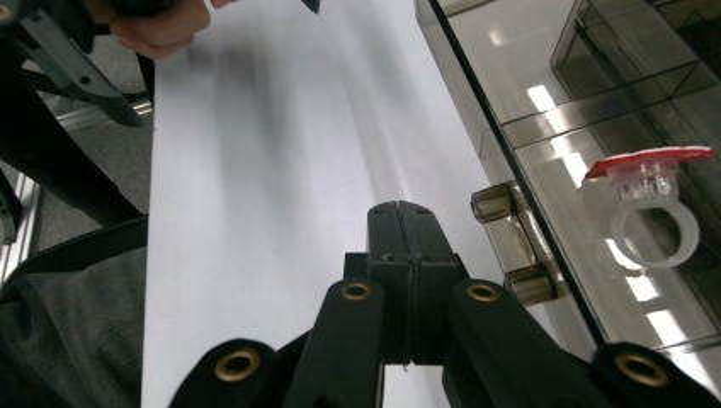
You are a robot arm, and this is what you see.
The longest visible dimension of the metal handle is 34 millimetres.
Measured across, the metal handle comes to 13 millimetres.
